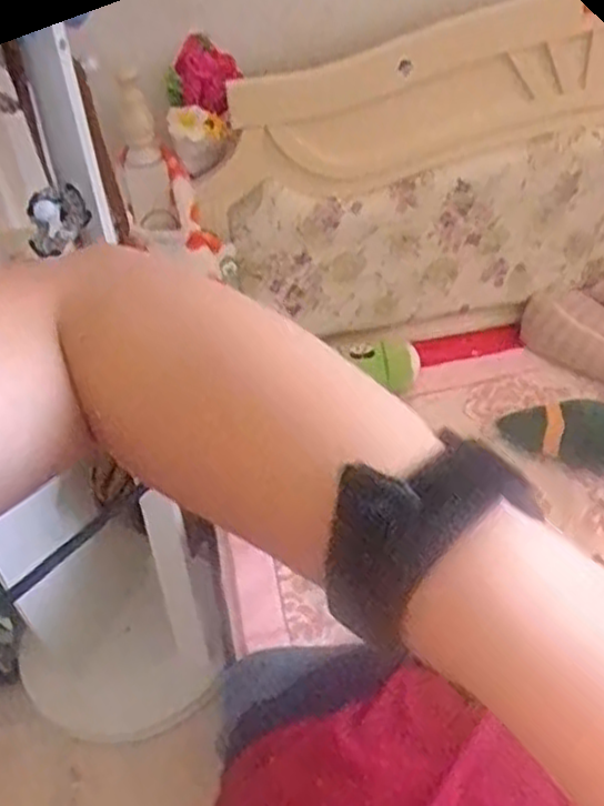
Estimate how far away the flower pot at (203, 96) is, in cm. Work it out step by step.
Opposite edges: (212, 41), (190, 175)
Real size: about 19.5 cm
Size in pixels = sqrt((212 - 190)^2 + (175 - 41)^2) = 136 px
Focal length: about 820 px
Distance from the camera = focal length * real size / size in pixels = 820 * 19.5 / 136 = 117.6 cm
